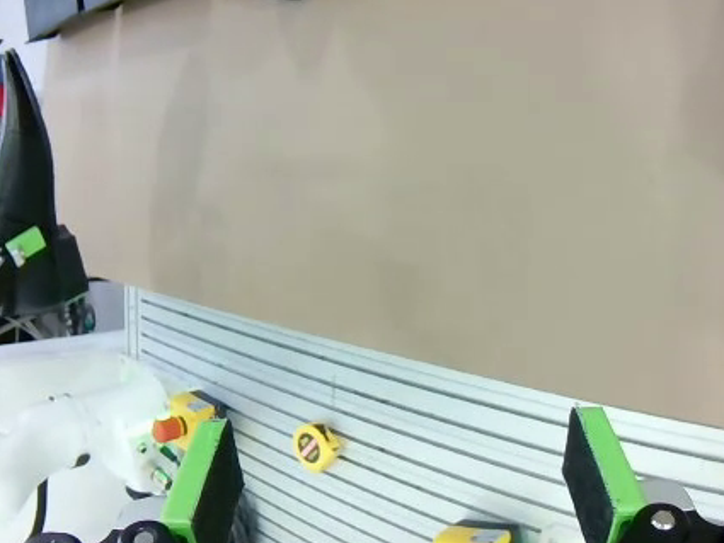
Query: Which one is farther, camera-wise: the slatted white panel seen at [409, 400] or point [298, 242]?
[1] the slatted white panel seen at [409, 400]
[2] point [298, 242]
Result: 1
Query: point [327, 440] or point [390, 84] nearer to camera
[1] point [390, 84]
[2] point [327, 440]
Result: 1
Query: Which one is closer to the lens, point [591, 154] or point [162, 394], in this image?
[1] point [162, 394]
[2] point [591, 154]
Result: 2
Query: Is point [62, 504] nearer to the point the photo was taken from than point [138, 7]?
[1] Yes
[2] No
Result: 2
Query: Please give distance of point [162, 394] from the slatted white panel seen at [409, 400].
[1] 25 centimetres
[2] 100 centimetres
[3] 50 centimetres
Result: 3
